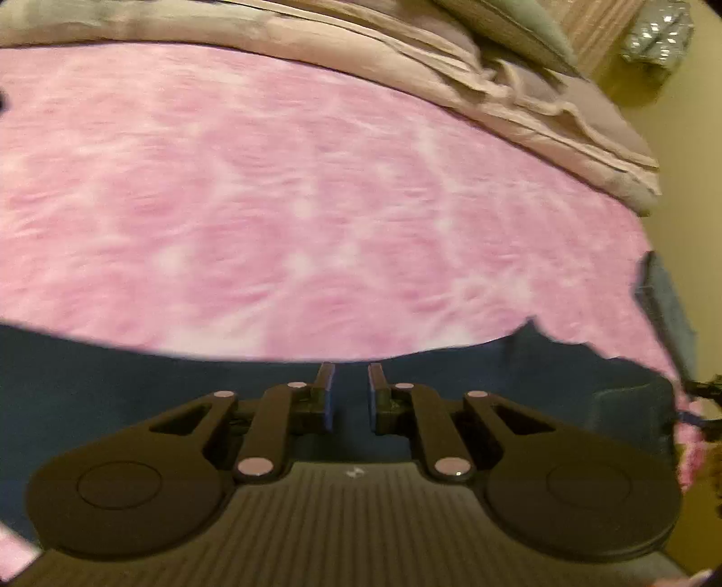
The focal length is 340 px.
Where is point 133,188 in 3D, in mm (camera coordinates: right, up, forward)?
(-203, 93, 252)

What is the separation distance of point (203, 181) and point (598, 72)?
2.23m

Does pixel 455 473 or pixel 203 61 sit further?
pixel 203 61

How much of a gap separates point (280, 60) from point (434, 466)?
58.1cm

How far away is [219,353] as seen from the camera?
21.6 centimetres

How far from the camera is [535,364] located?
276 millimetres

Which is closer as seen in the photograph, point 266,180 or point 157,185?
point 157,185

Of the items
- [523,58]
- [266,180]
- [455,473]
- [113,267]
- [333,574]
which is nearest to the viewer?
[333,574]

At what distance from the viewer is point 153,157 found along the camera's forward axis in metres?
0.28

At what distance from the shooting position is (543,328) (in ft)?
1.13

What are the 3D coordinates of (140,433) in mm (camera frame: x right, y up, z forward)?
(-52, -35, 64)

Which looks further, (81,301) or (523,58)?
(523,58)

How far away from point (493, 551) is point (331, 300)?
239 mm

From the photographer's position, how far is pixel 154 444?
6.1cm

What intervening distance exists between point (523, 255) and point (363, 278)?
241 mm

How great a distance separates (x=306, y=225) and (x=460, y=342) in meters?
0.18

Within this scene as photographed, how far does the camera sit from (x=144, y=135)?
0.28 m

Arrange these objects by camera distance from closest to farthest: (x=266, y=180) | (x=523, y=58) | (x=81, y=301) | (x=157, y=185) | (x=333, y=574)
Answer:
(x=333, y=574)
(x=81, y=301)
(x=157, y=185)
(x=266, y=180)
(x=523, y=58)

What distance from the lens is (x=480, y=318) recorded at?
318 mm

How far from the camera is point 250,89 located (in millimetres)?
385

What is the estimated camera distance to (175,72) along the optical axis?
0.36 meters

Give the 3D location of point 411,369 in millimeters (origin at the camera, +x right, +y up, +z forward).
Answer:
(42, -59, 242)

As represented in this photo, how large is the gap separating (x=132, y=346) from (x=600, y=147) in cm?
93.2
